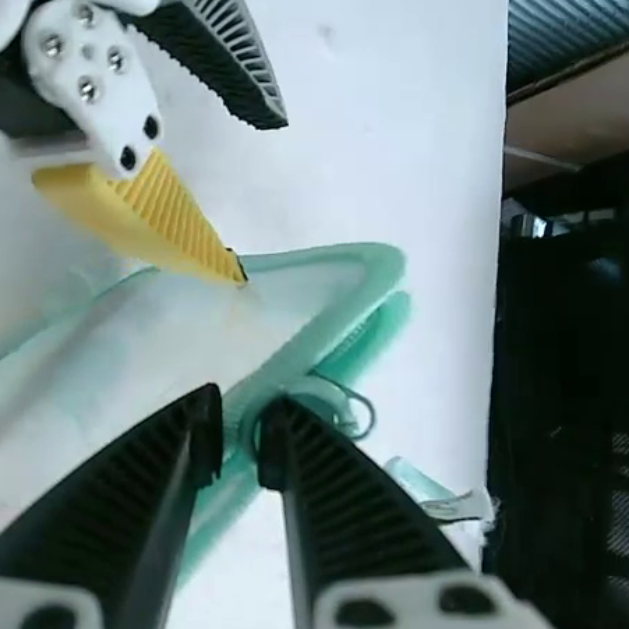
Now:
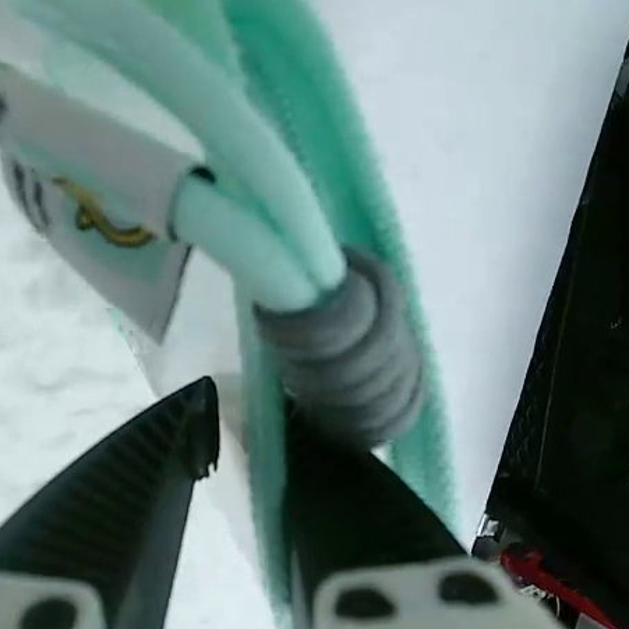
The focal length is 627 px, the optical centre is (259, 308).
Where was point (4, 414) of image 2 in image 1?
hidden
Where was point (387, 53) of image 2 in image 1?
[448, 140]
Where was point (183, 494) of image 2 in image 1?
on the gripper
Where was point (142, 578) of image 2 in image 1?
on the gripper
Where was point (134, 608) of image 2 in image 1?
on the gripper
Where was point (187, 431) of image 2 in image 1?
on the gripper
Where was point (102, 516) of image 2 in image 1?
on the gripper
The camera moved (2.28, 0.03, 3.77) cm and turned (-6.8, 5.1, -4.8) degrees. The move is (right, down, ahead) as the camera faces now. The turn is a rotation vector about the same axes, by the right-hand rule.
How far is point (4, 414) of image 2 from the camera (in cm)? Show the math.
Match in image 1: hidden, so can't triangulate
Depth by eye ≈ 29.2 cm
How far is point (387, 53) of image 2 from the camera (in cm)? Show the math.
Match in image 1: (448, 140)
Lens distortion: small
With the camera's turn undone = (448, 140) rotated by (6.8, -5.1, 4.8) degrees = (411, 77)
Disparity in x = 411 - 387 = 24 px
Pixels from centre = 411 - 259 = 152 px
Depth = (focal length · move right - pixels from centre · move ahead) / disparity = (627 · 2.28 - 152 · 3.77) / 24 = (1429.56 - 573.04) / 24 = 856.52 / 24 = 35.7 cm
